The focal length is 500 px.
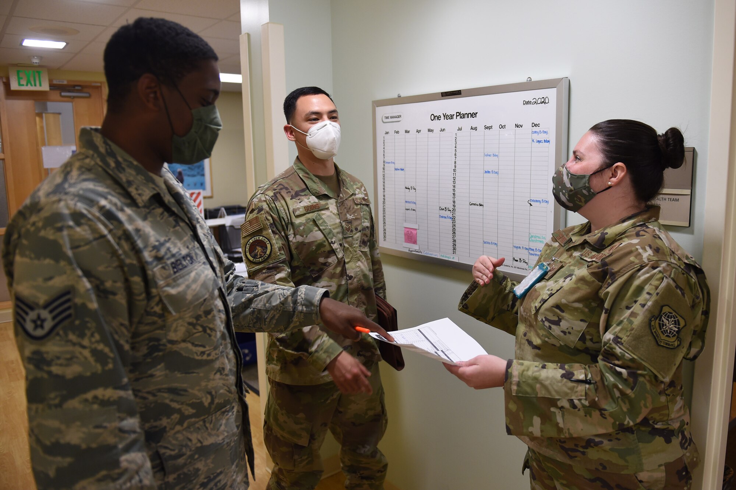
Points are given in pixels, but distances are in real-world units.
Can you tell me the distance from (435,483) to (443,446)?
21cm

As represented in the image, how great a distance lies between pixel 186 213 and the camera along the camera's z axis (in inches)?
44.0

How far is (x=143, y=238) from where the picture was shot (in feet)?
3.01

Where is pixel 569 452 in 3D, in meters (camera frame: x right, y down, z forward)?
(0.54, 0.56, 1.35)

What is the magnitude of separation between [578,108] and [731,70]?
447 millimetres

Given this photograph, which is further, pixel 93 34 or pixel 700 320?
pixel 93 34

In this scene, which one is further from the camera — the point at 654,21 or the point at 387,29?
the point at 387,29

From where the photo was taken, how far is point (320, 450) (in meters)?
2.67

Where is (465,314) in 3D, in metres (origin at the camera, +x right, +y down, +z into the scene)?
(0.40, 0.28, 2.07)

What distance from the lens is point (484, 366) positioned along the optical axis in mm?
1358

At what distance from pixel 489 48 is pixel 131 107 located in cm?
137

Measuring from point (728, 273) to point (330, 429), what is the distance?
1.59m

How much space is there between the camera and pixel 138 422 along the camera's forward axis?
0.86 metres

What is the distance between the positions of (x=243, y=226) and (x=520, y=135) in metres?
1.05

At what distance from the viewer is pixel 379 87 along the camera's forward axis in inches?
93.5

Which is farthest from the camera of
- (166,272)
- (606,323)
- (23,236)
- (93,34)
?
(93,34)

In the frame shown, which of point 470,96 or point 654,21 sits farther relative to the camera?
point 470,96

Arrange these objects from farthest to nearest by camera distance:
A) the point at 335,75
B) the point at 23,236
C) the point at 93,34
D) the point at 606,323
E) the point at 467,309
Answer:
the point at 93,34, the point at 335,75, the point at 467,309, the point at 606,323, the point at 23,236

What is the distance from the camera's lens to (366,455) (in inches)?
83.0

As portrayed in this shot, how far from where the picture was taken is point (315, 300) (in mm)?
1362

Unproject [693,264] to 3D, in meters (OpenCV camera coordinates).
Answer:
(0.80, 0.05, 1.23)

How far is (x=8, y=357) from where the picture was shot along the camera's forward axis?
15.5ft

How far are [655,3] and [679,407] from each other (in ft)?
3.60
